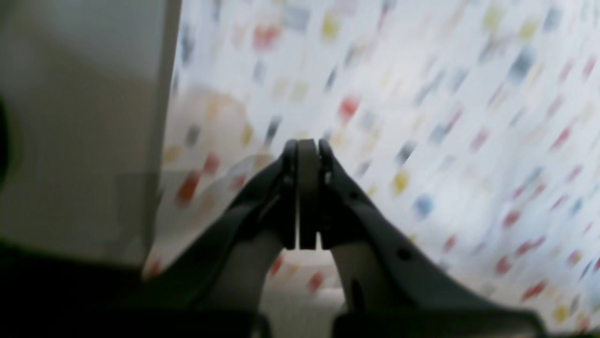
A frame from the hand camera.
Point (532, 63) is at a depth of 15.7cm.
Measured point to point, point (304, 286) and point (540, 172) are 17.3cm apart.
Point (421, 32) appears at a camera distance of 15.3cm.
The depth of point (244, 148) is 15.9cm.
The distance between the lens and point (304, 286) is 16.6cm.
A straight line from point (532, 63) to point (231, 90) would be 18.7cm long.
